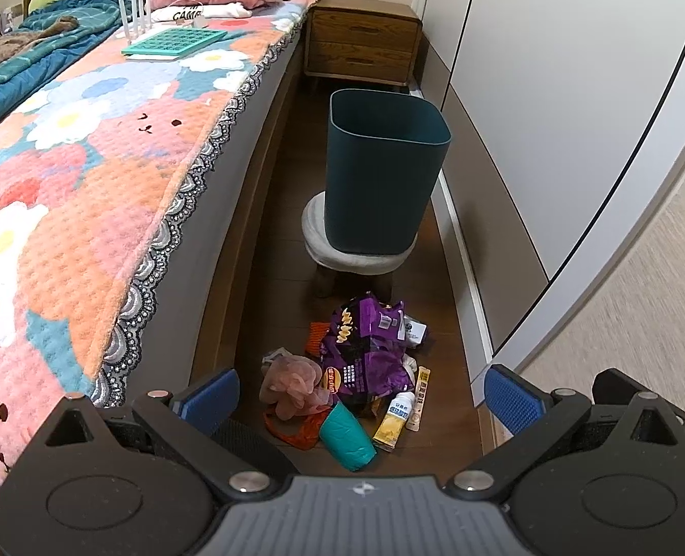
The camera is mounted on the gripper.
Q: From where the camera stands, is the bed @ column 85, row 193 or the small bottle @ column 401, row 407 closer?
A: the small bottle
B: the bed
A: B
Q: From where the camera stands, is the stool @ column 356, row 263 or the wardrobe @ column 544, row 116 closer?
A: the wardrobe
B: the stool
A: A
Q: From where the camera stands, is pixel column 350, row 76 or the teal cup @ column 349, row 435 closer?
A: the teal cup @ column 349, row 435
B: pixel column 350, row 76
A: A
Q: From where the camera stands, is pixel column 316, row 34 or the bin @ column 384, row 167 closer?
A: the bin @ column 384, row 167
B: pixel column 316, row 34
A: A
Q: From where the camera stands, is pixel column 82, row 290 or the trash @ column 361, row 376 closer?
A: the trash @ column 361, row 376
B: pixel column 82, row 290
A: B
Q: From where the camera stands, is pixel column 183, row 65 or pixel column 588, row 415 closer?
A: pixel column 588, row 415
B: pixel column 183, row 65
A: A
